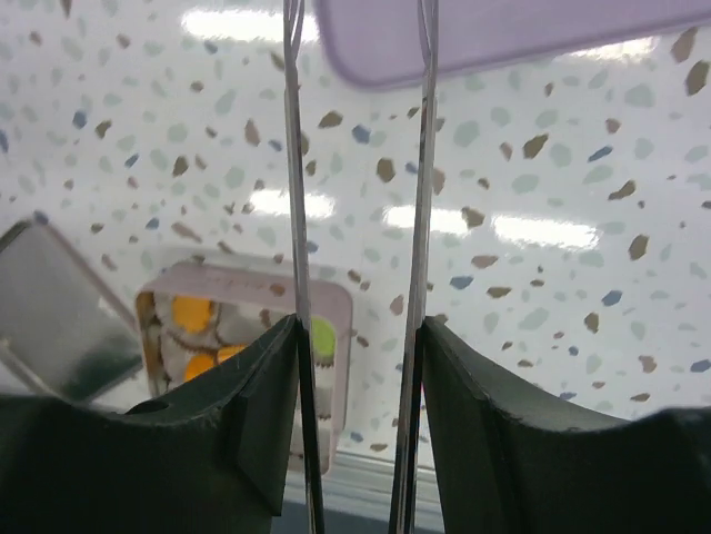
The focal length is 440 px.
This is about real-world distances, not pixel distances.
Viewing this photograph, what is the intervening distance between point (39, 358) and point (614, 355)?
0.608 meters

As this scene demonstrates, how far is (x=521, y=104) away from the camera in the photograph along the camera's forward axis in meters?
0.307

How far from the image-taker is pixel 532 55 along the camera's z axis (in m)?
0.292

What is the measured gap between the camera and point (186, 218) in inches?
15.43

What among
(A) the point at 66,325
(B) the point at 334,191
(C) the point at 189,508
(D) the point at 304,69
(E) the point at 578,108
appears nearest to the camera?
(C) the point at 189,508

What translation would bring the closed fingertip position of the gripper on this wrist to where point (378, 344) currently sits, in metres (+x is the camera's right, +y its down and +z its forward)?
(0.014, 0.048, 0.261)

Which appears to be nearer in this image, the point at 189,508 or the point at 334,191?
the point at 189,508

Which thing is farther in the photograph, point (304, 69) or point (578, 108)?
point (304, 69)

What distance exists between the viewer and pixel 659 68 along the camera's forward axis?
28.4cm

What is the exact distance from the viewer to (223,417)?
6.9cm

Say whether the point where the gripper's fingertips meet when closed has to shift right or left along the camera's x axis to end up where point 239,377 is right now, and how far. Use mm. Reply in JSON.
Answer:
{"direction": "left", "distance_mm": 25}

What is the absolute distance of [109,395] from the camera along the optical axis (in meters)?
0.508

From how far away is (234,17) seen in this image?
1.039 feet

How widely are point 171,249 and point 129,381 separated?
0.611 feet

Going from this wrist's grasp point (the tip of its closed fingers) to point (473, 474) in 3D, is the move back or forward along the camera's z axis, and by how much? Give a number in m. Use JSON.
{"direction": "back", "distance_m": 0.072}

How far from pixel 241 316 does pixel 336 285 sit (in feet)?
0.295

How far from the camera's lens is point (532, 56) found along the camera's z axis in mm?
292

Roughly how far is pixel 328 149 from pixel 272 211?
74mm

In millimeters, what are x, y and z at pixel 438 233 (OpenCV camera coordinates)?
(60, -33, 357)

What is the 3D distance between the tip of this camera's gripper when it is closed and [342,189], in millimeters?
224

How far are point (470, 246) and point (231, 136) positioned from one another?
0.214 meters

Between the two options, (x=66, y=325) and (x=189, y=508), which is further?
(x=66, y=325)

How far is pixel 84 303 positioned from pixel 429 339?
45.1cm

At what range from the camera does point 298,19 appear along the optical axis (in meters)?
0.304

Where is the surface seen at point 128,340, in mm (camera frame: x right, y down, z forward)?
(-253, 72, 464)

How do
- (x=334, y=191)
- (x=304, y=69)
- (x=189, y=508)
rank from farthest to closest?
(x=334, y=191) > (x=304, y=69) > (x=189, y=508)

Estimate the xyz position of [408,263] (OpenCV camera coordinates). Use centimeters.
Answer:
(3.7, -0.9, 37.2)
